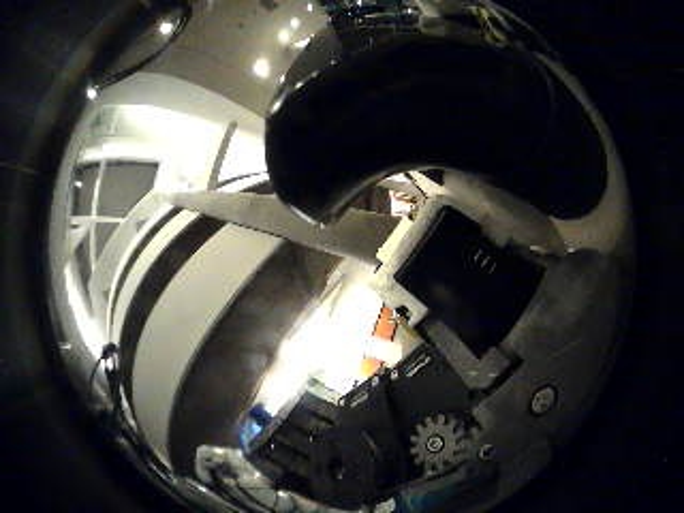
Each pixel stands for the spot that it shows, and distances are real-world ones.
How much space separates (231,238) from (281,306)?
1321 mm

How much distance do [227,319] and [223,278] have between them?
1.663 feet

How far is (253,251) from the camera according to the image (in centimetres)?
203.8

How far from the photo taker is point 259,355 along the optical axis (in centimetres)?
221.3

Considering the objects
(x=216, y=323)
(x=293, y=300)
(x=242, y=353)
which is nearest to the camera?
(x=216, y=323)

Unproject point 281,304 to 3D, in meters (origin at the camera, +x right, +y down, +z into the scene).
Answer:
(-0.907, 0.813, 2.400)

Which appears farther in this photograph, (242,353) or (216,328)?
(242,353)

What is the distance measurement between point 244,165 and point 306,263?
352.0 centimetres

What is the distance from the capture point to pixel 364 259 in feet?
5.90

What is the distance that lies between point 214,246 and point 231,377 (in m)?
1.99

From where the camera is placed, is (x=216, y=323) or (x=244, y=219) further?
(x=244, y=219)

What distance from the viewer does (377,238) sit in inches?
64.41

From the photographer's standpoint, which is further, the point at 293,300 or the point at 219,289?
the point at 293,300

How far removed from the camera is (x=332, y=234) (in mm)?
1807

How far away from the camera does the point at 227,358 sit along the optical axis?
160.5 cm

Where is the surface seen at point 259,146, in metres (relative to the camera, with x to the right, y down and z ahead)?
(-2.316, -3.098, 3.922)

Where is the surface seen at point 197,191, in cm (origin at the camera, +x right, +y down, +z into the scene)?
(-325.5, -141.2, 283.6)

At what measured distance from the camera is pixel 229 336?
1614 mm

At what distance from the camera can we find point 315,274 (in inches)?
119.58

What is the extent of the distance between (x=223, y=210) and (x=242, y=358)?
95.64 inches

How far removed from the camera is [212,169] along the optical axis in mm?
2884

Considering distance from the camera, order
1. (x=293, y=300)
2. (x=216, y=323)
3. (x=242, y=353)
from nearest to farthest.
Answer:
(x=216, y=323) → (x=242, y=353) → (x=293, y=300)

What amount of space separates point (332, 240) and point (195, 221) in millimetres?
3133
